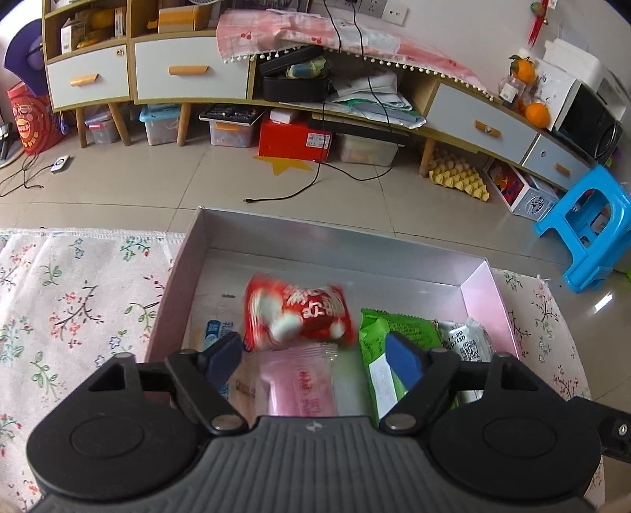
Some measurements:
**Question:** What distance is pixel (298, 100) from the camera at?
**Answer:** 74.2 centimetres

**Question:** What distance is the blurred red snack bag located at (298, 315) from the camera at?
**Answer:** 17.4 centimetres

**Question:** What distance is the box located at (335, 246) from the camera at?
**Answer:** 22.7 centimetres

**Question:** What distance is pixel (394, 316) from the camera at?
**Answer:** 18.7 centimetres

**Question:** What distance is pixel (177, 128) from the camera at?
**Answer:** 83.7 centimetres

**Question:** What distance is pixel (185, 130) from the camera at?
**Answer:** 83.4 centimetres

